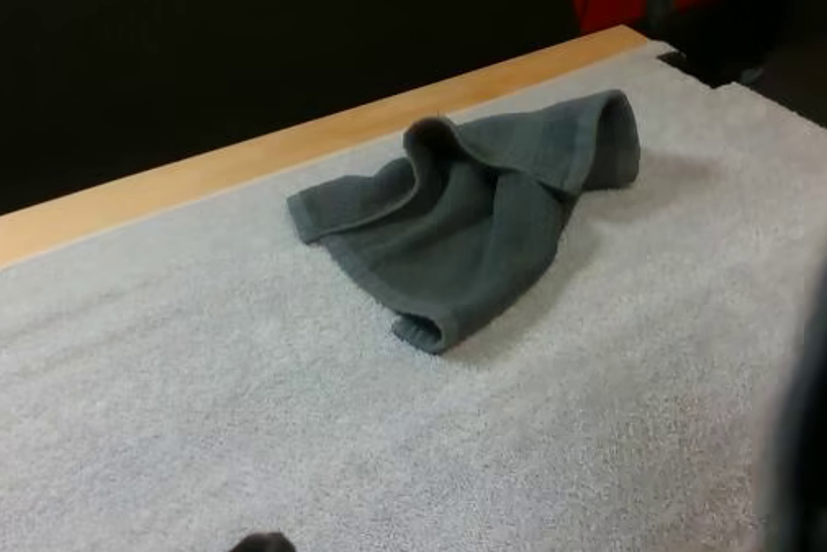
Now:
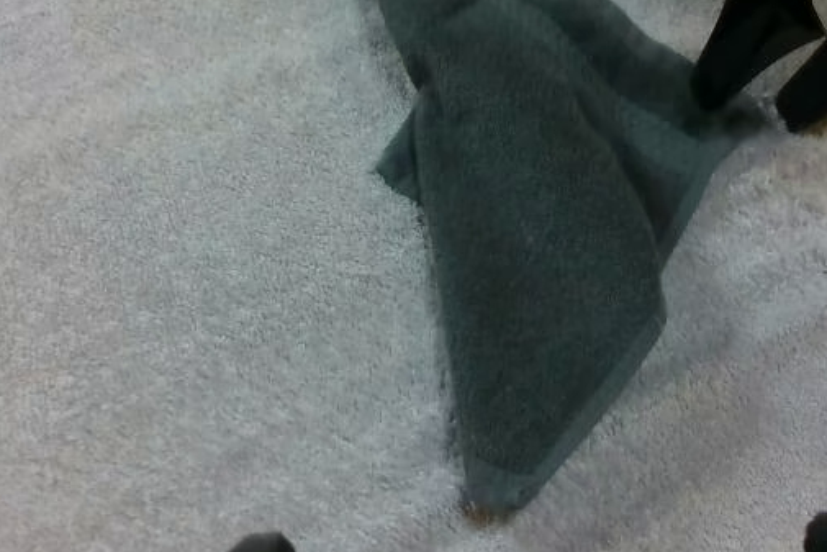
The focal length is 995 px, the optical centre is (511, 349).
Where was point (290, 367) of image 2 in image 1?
out of view
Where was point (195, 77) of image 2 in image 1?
[287, 478]
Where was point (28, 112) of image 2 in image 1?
[144, 527]
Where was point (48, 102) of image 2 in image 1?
[161, 516]
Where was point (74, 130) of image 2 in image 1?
[183, 539]
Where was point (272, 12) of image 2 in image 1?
[352, 411]
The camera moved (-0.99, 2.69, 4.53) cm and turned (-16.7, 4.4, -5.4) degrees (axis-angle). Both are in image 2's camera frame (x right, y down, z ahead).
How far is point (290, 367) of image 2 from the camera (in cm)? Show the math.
Same point in image 1: out of view, so can't triangulate
Estimated depth ≈ 38.5 cm
